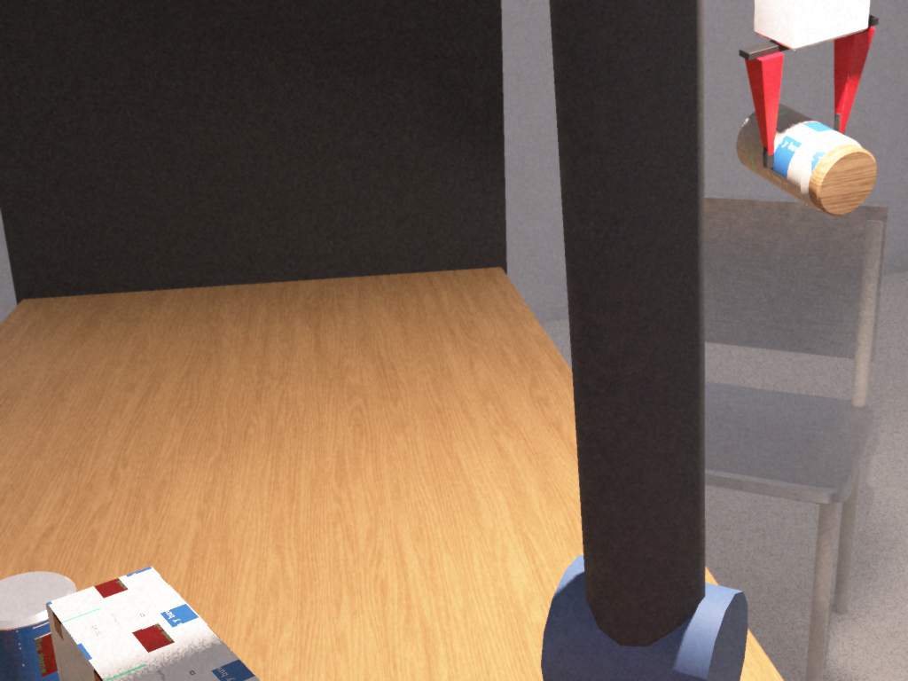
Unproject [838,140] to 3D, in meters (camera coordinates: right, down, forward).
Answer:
(0.318, -0.165, 0.880)

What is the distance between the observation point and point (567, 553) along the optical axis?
3.337 feet

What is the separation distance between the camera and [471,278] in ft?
6.49

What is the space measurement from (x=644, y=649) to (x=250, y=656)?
367 mm

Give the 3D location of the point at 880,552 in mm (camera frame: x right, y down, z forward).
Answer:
(964, 481, 2409)

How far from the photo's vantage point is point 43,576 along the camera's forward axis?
2.617 feet

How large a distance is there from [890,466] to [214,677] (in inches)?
103.99

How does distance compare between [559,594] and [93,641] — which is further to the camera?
[559,594]

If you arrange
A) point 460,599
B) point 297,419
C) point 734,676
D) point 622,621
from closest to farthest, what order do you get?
point 622,621 < point 734,676 < point 460,599 < point 297,419

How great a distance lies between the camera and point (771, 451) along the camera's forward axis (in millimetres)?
1861

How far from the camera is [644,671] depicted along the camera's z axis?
2.156ft

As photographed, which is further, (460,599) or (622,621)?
(460,599)

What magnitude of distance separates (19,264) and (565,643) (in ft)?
5.10

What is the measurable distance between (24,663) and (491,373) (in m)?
0.84

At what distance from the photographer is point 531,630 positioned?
89.9cm

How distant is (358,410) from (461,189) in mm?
732

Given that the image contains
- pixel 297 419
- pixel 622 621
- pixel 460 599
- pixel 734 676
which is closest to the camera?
pixel 622 621

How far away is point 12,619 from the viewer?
744 millimetres

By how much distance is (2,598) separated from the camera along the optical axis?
771 mm

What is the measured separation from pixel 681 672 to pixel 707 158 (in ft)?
12.20

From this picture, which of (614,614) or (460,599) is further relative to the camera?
(460,599)

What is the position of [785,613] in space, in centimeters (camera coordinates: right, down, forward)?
(68.3, 56.3, 219.6)

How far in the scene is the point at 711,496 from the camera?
8.861 feet
